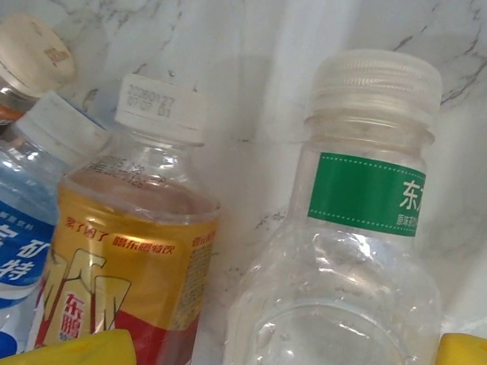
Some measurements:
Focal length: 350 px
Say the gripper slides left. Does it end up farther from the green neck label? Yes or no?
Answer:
Yes
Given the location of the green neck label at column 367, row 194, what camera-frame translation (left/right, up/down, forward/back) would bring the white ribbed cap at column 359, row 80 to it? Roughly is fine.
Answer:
Right: 0 centimeters, down: 3 centimeters, back: 0 centimeters
